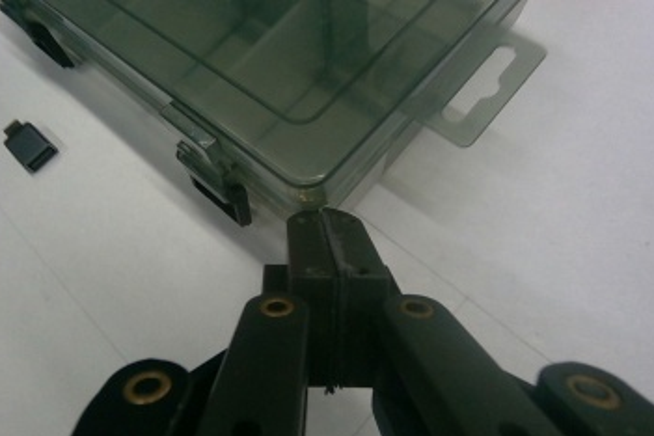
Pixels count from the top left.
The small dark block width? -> Around 14 millimeters.
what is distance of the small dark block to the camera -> Around 169 millimeters.
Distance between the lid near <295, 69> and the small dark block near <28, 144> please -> Around 116 millimeters.
